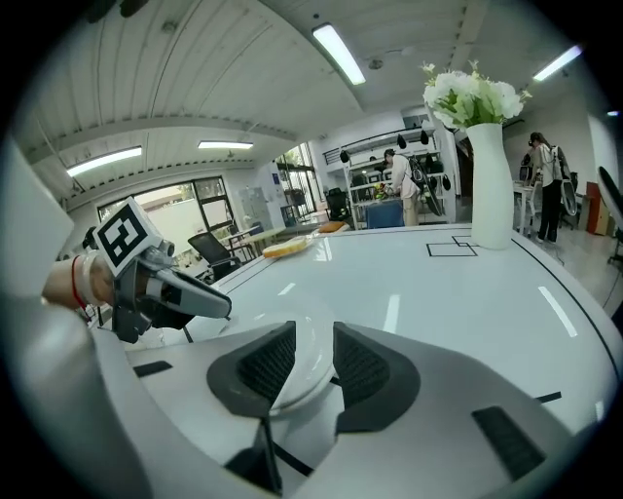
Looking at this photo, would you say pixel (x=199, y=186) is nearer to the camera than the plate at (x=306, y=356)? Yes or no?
No.
